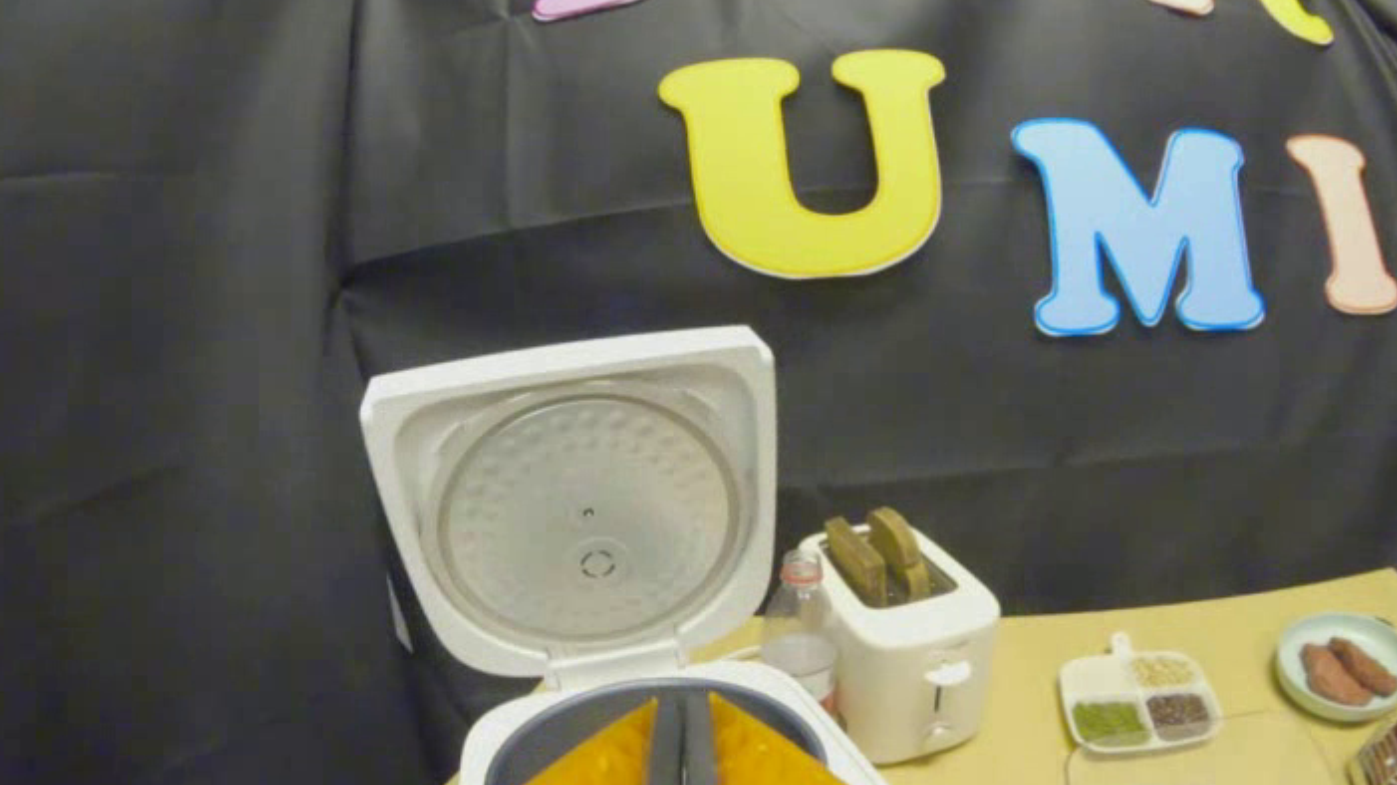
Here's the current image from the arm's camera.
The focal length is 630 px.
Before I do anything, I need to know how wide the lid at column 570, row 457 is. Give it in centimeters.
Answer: approximately 26.1 cm
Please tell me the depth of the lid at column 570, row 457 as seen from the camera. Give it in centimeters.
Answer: approximately 39.6 cm
